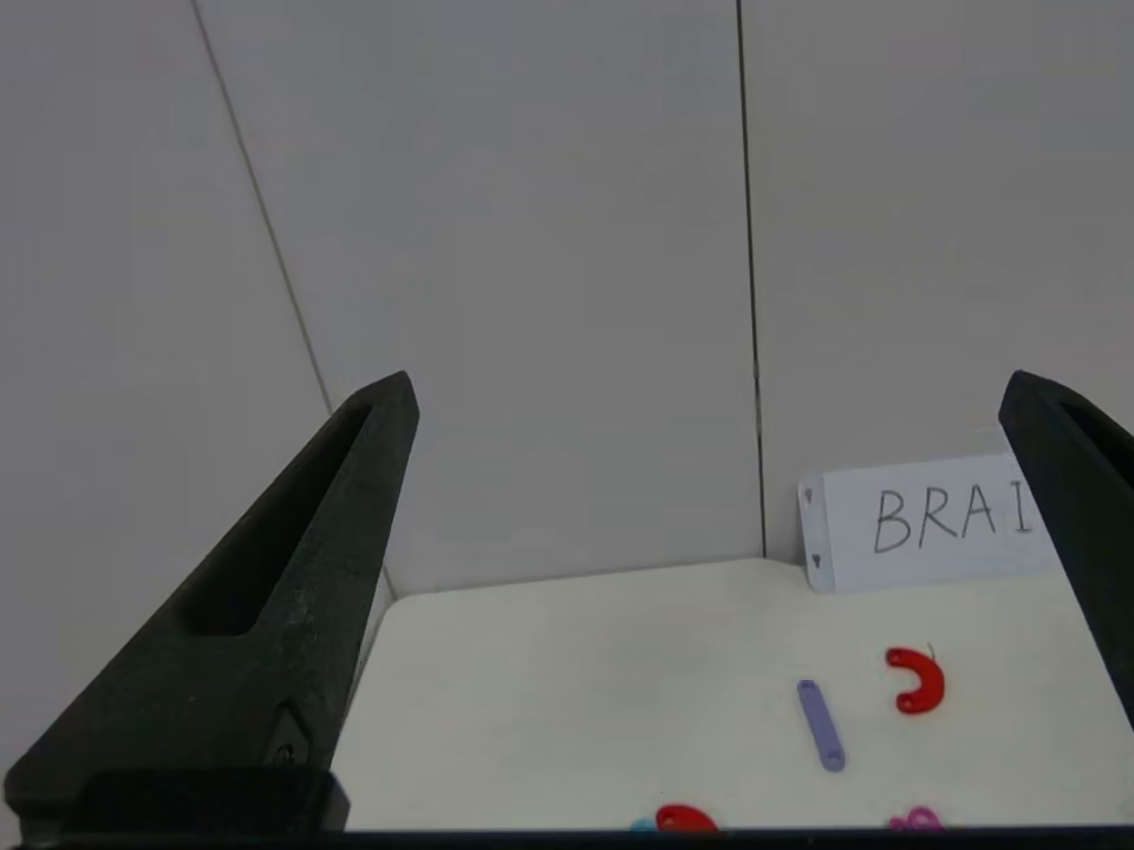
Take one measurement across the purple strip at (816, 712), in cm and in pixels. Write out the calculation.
Physical size ~ 7.8 cm
Endpoints: (806, 680), (837, 771)
Size in the image = sqrt((837 - 806)**2 + (771 - 680)**2) = 96 px
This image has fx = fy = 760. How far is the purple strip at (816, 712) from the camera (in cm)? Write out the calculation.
Depth = focal length * physical size / size in the image = 760 * 7.8 / 96 = 61.8 cm
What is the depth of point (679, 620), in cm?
72.2
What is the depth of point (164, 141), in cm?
55.9
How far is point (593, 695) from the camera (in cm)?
65.8
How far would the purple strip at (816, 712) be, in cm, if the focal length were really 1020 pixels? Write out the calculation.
Depth = focal length * physical size / size in the image = 1020 * 7.8 / 96 = 82.9 cm
